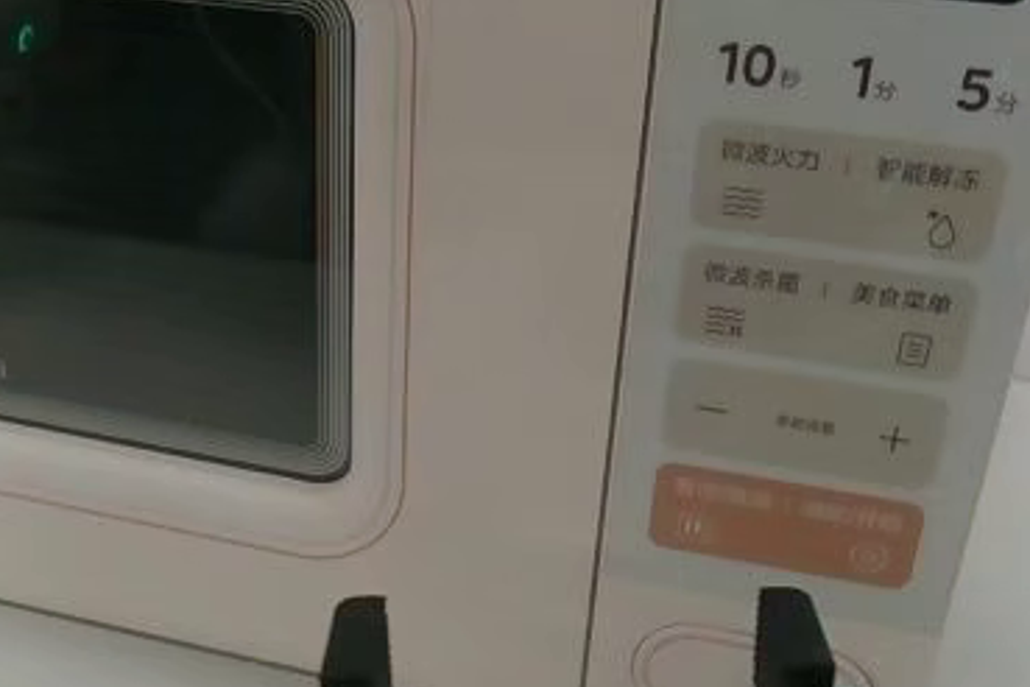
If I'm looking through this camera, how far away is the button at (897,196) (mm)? Around 215 mm.
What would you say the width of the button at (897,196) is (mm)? About 21 mm.
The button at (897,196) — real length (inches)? It comes to about 2.3 in.
